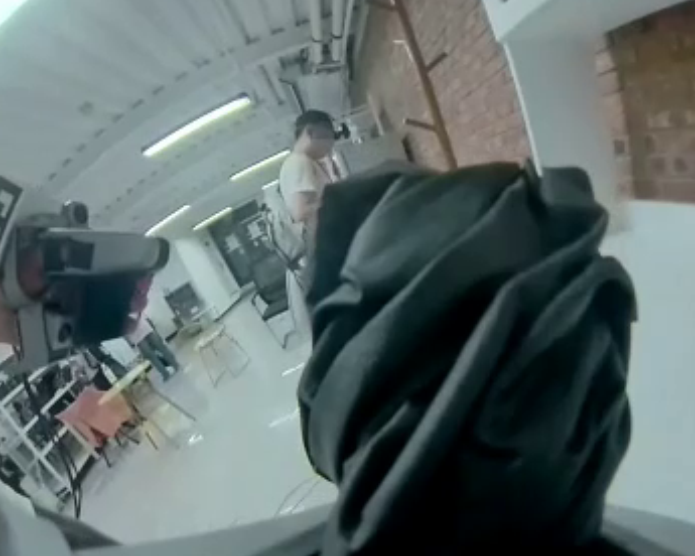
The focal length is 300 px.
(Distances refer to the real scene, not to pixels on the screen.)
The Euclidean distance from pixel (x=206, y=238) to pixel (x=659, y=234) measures 203in.
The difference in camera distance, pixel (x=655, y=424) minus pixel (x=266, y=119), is -167in.
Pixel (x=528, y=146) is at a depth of 40in.
